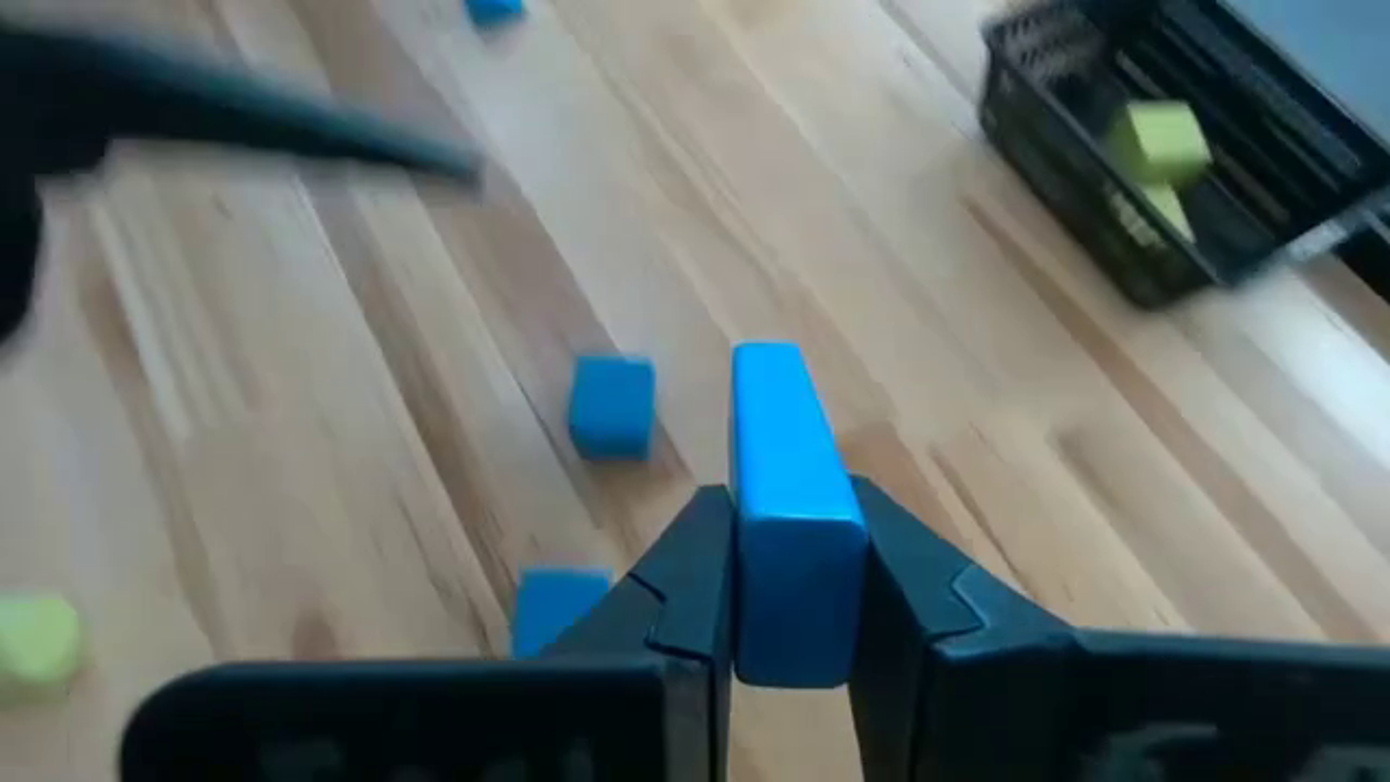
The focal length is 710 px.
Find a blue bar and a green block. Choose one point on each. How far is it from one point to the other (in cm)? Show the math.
Blue bar: pixel (804, 535), depth ≈ 8.4 cm
Green block: pixel (1156, 140), depth ≈ 31.8 cm
Difference in the image plane ≈ 23.4 cm
Depth difference = 31.8 - 8.4 = 23.4 cm
Straight-line distance = sqrt(difference in the image plane^2 + depth difference^2) = sqrt(23.4^2 + 23.4^2) = 33.1 cm
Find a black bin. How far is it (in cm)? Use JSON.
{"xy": [1089, 55], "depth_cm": 35.7}
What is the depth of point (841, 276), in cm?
32.3
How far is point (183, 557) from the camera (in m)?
0.266
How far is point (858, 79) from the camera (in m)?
0.368
